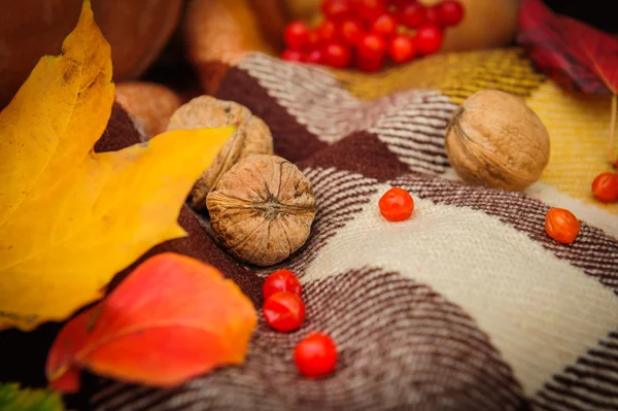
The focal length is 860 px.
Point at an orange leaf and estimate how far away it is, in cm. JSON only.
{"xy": [158, 327], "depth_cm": 21.8}
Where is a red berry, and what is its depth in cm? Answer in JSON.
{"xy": [315, 355], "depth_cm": 22.7}
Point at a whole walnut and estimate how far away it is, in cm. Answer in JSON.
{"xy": [262, 209], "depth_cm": 28.1}
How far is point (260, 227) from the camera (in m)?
0.277
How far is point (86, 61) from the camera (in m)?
0.250
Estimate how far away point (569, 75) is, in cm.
34.3
